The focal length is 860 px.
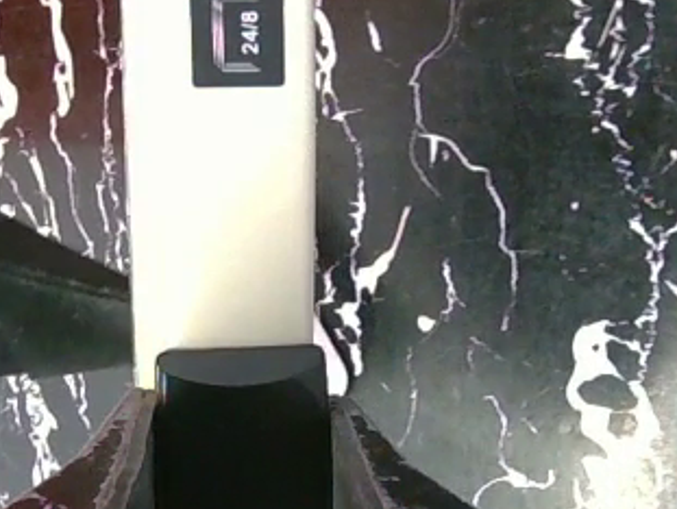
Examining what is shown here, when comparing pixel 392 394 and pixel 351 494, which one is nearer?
pixel 351 494

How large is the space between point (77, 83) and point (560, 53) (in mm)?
221

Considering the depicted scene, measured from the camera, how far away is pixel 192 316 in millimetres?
121

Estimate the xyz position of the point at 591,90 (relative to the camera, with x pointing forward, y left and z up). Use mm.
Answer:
(247, -69, 45)

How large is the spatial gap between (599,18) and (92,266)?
0.15 m

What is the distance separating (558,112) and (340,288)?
98 mm

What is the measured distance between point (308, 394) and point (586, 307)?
15.3 centimetres

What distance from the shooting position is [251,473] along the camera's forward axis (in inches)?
4.88

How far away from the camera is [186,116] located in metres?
0.12

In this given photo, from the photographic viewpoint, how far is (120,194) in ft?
1.22

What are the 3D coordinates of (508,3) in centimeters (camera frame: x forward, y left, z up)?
(25.7, -4.9, 7.3)

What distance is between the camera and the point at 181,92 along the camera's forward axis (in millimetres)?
117

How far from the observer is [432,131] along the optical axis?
277 millimetres

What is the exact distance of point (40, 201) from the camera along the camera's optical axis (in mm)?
408

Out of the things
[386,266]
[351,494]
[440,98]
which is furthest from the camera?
[386,266]

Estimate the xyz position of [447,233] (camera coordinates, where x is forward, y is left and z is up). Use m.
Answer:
(0.279, -0.034, 0.006)

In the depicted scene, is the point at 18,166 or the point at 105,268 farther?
the point at 18,166

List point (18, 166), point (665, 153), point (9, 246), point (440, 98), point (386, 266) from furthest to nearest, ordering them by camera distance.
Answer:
point (18, 166) → point (386, 266) → point (440, 98) → point (665, 153) → point (9, 246)

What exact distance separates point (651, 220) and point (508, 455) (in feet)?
0.29

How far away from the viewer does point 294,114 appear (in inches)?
4.84

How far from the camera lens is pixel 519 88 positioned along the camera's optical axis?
0.26m
